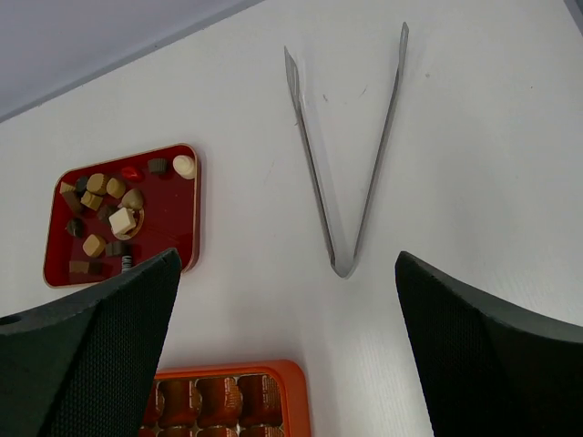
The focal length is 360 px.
Prompt: How far does pixel (x=284, y=216) lie from the point of view of this shot?
1: 40 cm
2: 22 cm
Response: 1

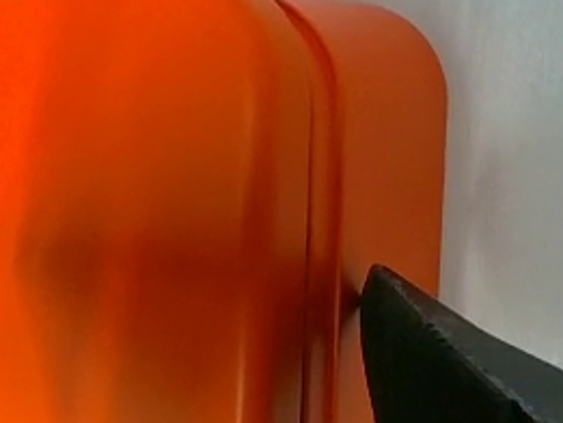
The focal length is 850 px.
Prompt: How far does pixel (x=95, y=154) lie from the point of view of this shot?
1: 28 cm
2: 15 cm
Response: 2

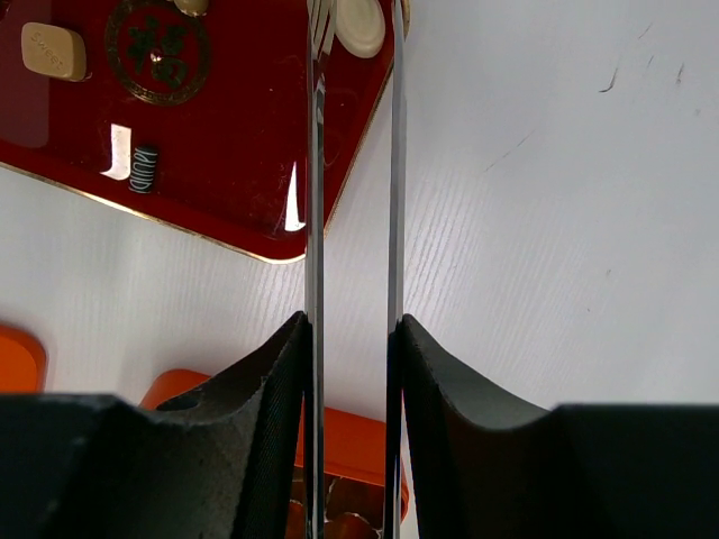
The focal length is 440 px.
Prompt: How far does pixel (x=239, y=401) lie from the point of view of this shot?
1: 7 cm
2: 4 cm
Response: 1

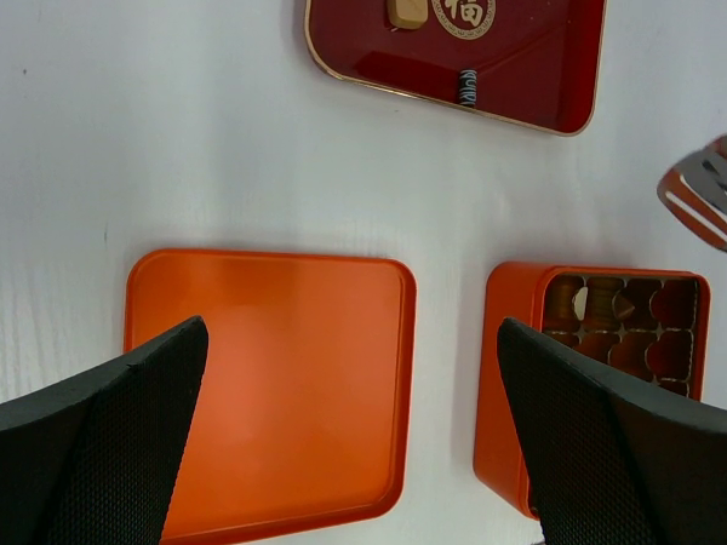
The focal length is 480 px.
Prompt: How far does pixel (x=96, y=179) lie from the point of view of this shot?
1: 26 cm
2: 16 cm
Response: 1

